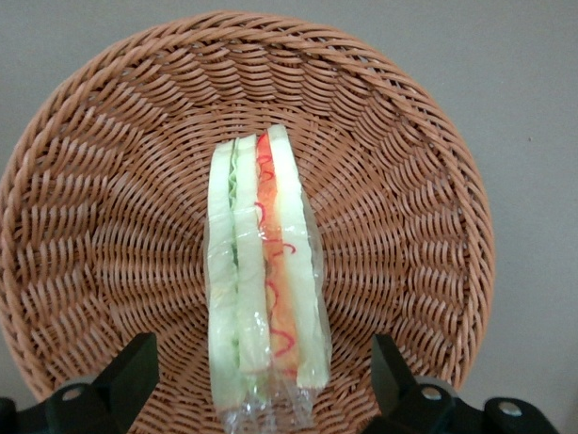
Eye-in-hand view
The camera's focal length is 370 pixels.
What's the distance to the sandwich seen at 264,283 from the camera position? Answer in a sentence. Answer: The distance between the lens and the sandwich seen at 264,283 is 157 millimeters.
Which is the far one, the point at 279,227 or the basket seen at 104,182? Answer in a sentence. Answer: Of the point at 279,227 and the basket seen at 104,182, the more remote from the camera is the basket seen at 104,182.
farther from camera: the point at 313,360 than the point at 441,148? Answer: no
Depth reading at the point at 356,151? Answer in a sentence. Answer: From where the picture was taken, the point at 356,151 is about 244 millimeters away.
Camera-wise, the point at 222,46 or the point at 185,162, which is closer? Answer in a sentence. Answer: Looking at the point at 222,46 and the point at 185,162, what sits nearer the lens is the point at 222,46.
